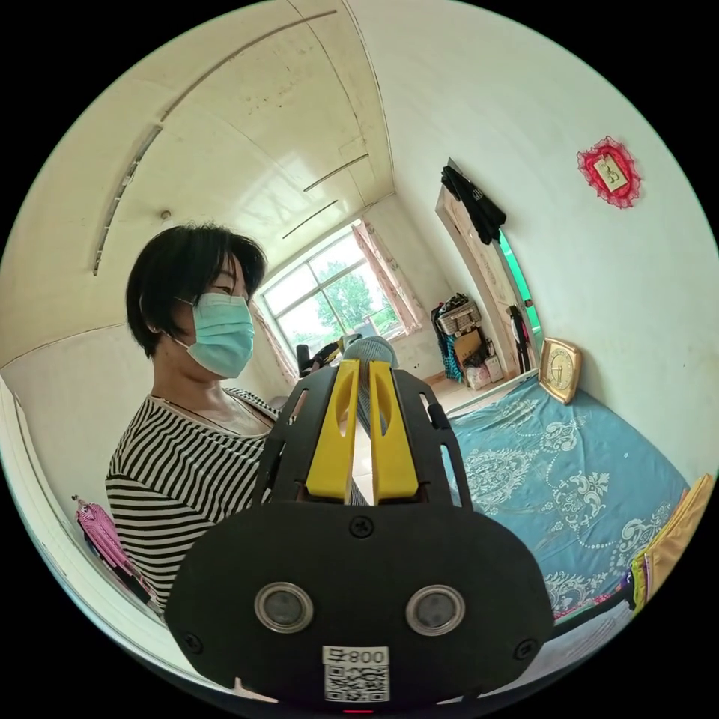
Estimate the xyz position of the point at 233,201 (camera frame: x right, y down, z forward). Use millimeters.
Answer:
(-1656, -2110, 1892)

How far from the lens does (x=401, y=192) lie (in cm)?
311.0

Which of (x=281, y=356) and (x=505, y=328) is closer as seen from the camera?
(x=505, y=328)

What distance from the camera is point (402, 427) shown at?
0.078 meters

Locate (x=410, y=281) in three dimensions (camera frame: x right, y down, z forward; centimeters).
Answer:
(96.4, -165.2, 387.8)

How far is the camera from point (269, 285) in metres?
4.813

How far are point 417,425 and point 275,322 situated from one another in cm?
562.9

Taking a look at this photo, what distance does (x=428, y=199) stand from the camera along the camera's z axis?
7.786 ft

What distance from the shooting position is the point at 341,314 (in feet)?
15.167

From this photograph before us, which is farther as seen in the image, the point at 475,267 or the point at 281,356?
the point at 281,356

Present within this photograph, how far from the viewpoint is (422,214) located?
114.16 inches

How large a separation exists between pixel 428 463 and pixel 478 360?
370.2cm

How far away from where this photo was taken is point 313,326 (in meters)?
4.889

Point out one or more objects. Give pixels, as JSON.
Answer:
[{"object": "blue patterned cover", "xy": [555, 480]}, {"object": "folded yellow garment", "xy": [678, 540]}]

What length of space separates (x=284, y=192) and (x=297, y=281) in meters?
2.490

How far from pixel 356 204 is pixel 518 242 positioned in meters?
3.302

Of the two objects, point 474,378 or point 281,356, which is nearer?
point 474,378

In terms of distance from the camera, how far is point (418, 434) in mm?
76
